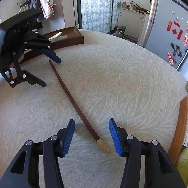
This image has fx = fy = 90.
is the spot at pixel (57,30) closer than 57 centimeters to the camera
Answer yes or no. -> yes
Checking: how far is the dark wooden tray seen at (77,38) from my camera right now? (in cm) -> 24.2
How far off is the white spoon seen at (56,35) from whoever took this picture? (in cm) -> 25.9
Which of the spot at pixel (155,102) and the spot at pixel (59,52) is the camera farther from? -> spot at pixel (59,52)
i need the depth for the long dark wooden chopstick seen at (74,104)
(in cm) -> 14.0
How far does the camera sit from the spot at pixel (77,35)? (in cm) -> 28.5
Let me know the depth of the spot at pixel (80,30). (in cm) -> 35.9
